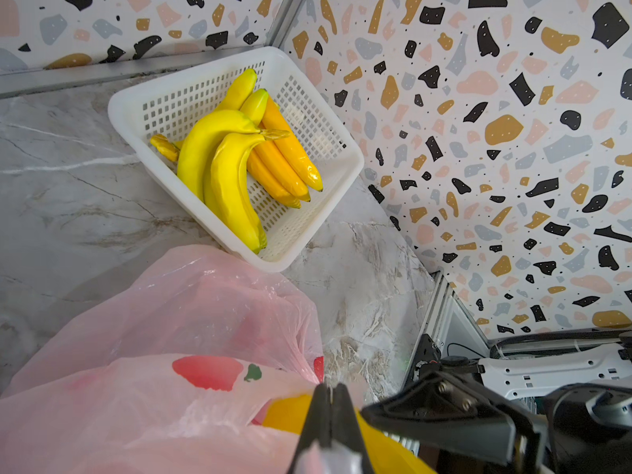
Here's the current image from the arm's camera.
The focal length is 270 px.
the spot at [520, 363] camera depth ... 0.424 m
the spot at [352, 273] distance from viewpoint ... 0.562 m
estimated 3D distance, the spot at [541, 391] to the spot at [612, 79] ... 0.499 m
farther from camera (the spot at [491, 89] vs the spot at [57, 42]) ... The spot at [491, 89]
